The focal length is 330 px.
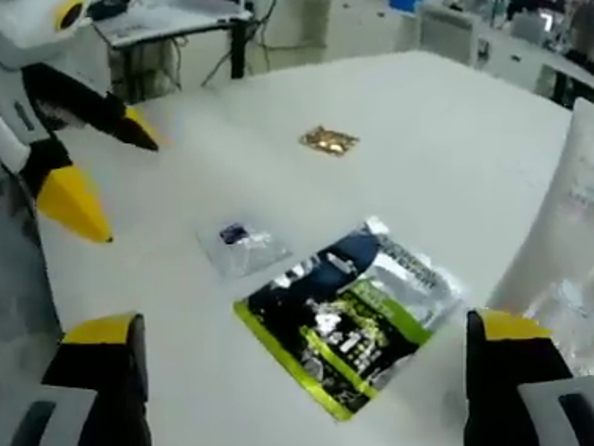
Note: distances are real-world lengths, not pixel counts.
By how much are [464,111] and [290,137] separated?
1.275 feet

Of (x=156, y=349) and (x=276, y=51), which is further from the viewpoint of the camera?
(x=276, y=51)

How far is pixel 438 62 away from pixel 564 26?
12.803ft

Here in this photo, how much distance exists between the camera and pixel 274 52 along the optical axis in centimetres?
322.5

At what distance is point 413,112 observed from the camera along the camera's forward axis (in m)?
0.547

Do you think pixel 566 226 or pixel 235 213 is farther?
pixel 235 213

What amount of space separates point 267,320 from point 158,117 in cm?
38.4

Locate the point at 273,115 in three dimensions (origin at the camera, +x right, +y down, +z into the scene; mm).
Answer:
(-37, -165, 496)

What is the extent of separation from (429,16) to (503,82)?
3.716 ft

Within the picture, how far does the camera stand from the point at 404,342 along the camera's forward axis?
0.732 feet

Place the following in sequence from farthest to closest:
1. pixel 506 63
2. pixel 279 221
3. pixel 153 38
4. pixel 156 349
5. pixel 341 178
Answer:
pixel 506 63 → pixel 153 38 → pixel 341 178 → pixel 279 221 → pixel 156 349

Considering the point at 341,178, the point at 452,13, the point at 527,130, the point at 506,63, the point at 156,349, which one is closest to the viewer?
the point at 156,349

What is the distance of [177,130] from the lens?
44.5 centimetres

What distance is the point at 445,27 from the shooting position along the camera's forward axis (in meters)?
1.573

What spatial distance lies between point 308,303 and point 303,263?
1.54 inches

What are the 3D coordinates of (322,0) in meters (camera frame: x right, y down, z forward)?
(0.252, -2.278, 2.893)

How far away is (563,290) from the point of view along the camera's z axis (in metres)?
0.113

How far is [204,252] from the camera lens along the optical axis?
282 mm

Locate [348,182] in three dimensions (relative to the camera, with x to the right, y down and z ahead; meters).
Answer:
(0.059, -0.046, 0.375)

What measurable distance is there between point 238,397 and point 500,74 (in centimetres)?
241.0

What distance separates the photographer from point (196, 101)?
0.525 metres

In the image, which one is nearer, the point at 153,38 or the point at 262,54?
the point at 153,38

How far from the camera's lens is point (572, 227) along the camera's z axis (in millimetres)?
130
